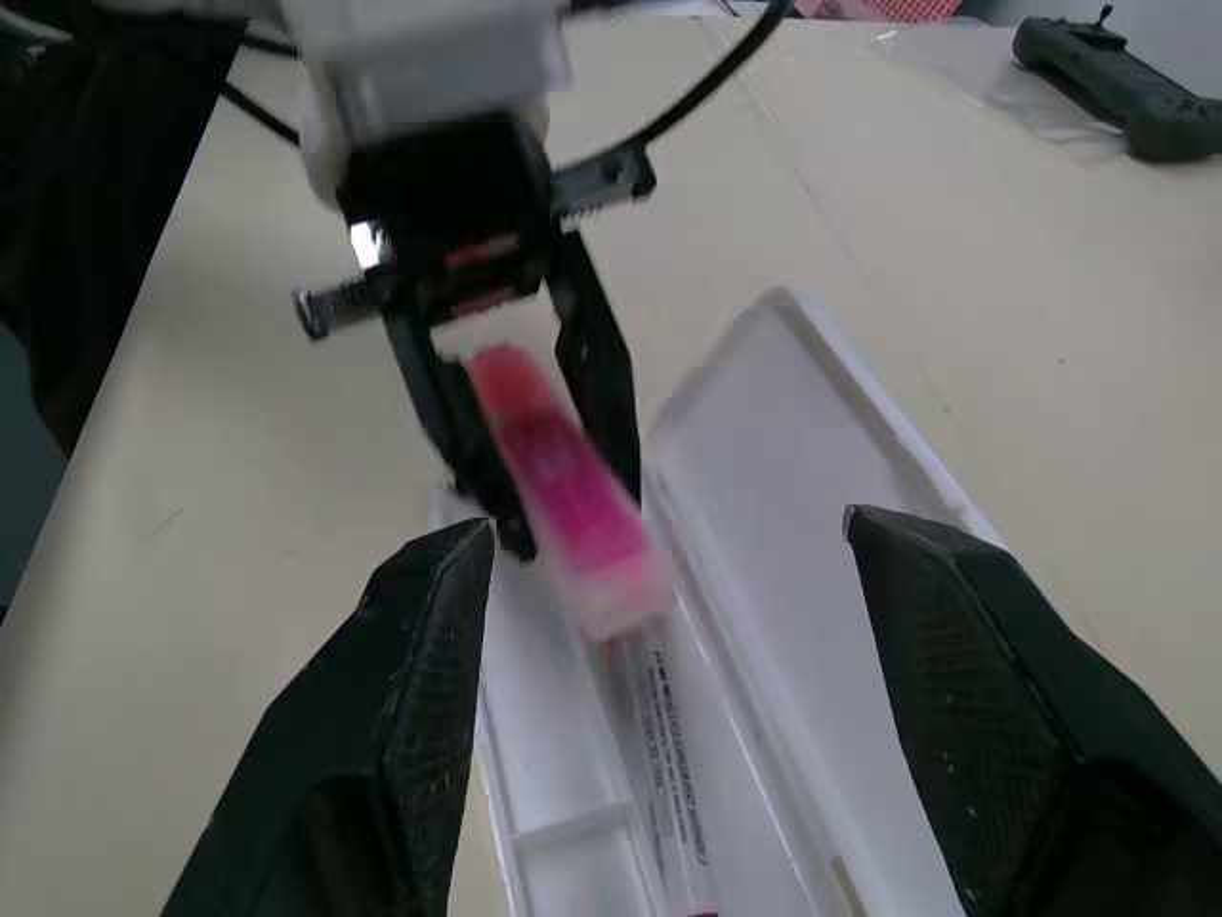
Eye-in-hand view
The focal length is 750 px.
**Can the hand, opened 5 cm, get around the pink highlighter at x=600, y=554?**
Yes

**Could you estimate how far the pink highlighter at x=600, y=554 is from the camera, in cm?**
Approximately 19.2 cm

